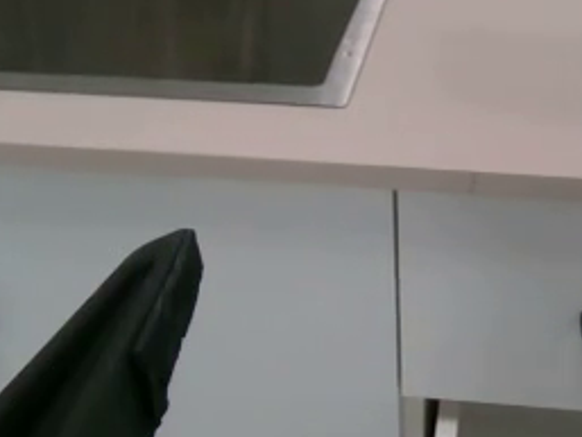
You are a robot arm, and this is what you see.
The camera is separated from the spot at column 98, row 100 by 21.7 inches.
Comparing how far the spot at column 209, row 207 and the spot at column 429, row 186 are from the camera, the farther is the spot at column 209, row 207.
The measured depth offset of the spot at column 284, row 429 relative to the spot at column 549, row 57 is 3.5 inches.
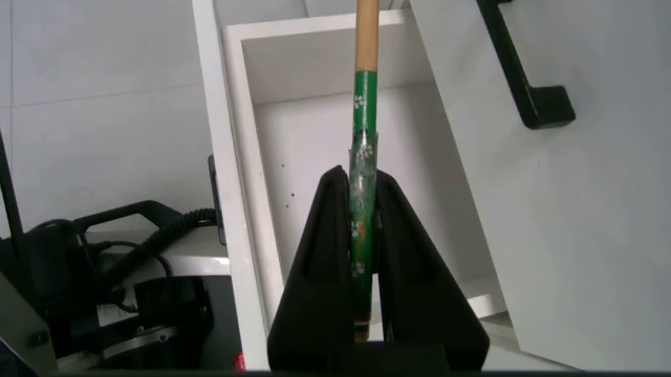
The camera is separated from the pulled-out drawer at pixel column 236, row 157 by 10.7 inches.
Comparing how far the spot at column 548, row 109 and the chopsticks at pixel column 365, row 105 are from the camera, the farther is the spot at column 548, row 109.
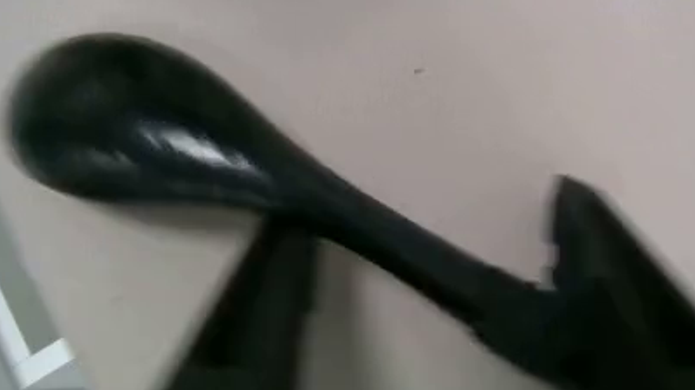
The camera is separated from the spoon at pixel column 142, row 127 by 4.4 inches.
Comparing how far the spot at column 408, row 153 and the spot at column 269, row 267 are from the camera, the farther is the spot at column 408, row 153.
